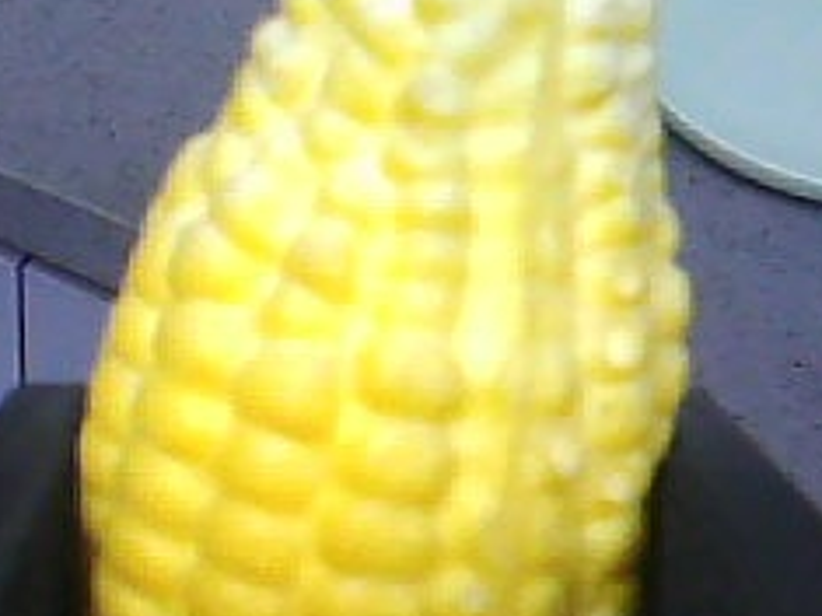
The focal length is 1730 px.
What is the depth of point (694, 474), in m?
0.10
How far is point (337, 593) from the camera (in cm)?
8.9
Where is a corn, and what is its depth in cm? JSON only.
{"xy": [386, 390], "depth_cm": 9.1}
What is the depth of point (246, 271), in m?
0.10
